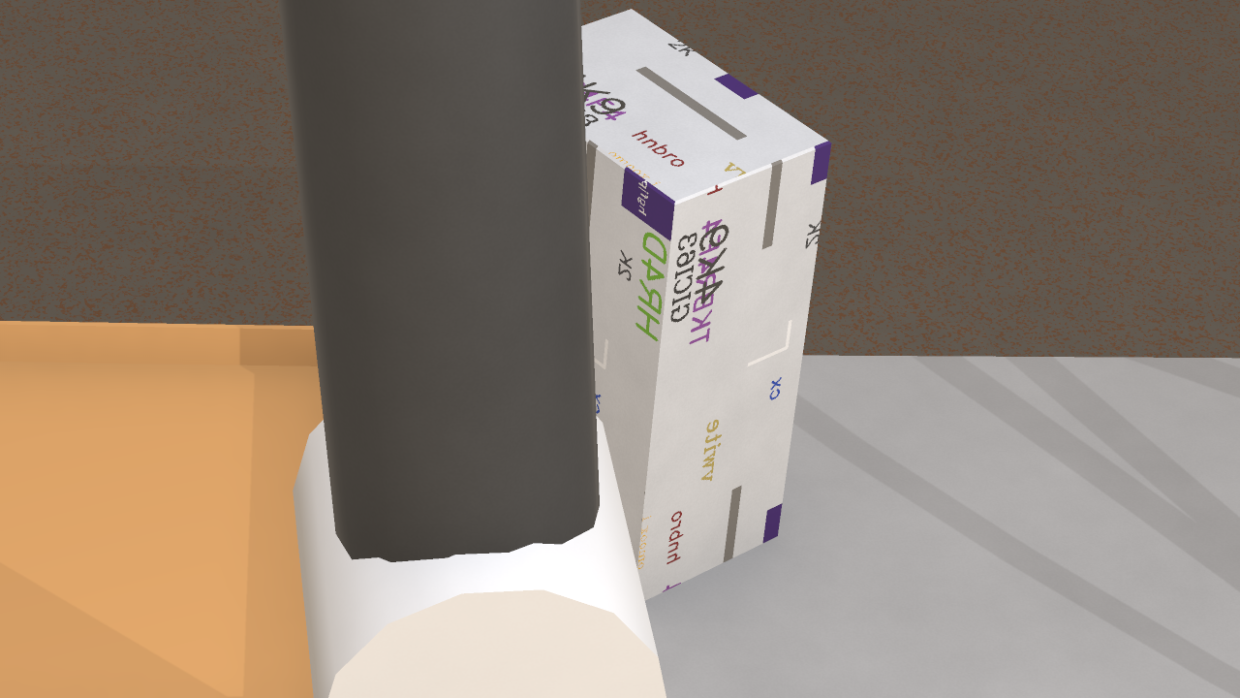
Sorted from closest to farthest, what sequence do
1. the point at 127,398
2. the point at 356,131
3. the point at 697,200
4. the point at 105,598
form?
the point at 356,131 < the point at 697,200 < the point at 105,598 < the point at 127,398

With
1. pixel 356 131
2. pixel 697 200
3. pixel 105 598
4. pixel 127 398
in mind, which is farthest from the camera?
pixel 127 398

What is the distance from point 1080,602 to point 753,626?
119mm

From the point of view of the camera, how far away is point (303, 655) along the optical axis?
1009mm

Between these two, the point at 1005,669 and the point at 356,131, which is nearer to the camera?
the point at 356,131

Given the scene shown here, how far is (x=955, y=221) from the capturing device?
110.06 inches

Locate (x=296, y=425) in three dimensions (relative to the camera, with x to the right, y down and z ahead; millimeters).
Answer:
(-118, 28, 1110)

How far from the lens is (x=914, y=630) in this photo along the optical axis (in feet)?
3.44

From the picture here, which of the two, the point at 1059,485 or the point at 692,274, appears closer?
the point at 692,274

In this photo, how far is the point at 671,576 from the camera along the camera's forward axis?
1.05 m

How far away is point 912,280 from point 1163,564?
1632 millimetres

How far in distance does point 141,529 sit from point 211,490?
32mm

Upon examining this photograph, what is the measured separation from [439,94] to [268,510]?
400mm

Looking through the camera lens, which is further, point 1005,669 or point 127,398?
point 127,398

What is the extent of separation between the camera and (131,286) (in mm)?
2614

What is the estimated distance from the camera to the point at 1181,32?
3.12 metres

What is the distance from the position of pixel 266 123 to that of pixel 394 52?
2177mm

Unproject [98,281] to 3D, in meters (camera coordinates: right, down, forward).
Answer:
(-0.451, -0.058, 2.616)

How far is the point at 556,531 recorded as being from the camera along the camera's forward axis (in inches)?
30.95

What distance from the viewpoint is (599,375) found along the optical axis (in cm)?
101.4

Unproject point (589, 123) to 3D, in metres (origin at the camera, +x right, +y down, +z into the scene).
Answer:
(-0.010, -0.073, 0.982)

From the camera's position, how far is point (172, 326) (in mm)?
1125

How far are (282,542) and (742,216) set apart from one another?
0.683ft
